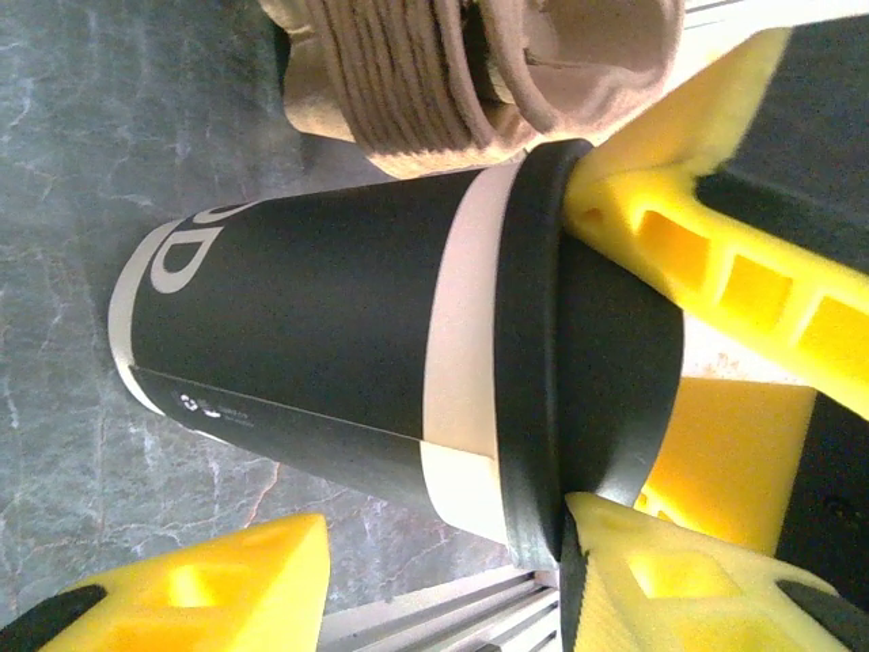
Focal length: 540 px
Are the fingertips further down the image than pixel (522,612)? no
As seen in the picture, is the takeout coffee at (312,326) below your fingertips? no
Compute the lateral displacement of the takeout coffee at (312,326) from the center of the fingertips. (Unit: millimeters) left: 23
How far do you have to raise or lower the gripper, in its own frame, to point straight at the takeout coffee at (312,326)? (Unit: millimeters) up: 29
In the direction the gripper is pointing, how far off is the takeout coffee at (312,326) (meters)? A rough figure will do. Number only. 0.02
